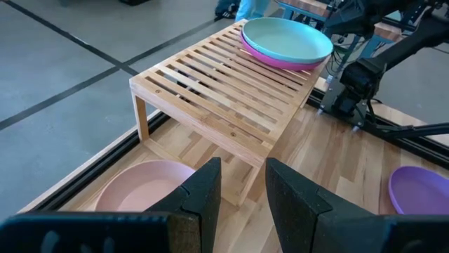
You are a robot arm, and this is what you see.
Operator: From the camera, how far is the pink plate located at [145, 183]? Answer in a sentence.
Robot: From where the picture was taken, the pink plate located at [145, 183] is about 0.430 metres away.
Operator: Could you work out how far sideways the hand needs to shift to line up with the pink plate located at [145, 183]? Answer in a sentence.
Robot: In the left-right direction, the pink plate located at [145, 183] is displaced from the claw by 0.164 metres to the left.
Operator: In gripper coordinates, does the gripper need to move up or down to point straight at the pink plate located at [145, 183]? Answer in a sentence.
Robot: For pointing at the pink plate located at [145, 183], the required vertical shift in the end effector's frame is down.
